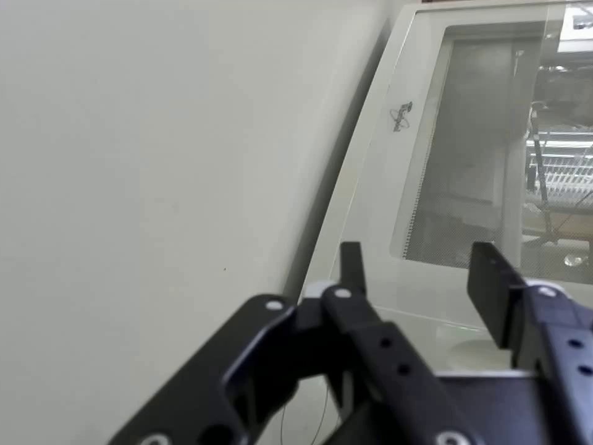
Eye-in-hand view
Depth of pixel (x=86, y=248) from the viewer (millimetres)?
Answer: 187 millimetres, roughly.
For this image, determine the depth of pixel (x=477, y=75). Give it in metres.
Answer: 0.455 metres or so.
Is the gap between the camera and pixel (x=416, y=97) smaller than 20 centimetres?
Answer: no
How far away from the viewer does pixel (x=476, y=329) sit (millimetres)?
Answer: That's 299 millimetres.
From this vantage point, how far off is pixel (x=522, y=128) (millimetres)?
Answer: It's 409 millimetres away.
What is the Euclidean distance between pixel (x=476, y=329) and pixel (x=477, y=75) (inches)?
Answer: 11.1 inches or so.
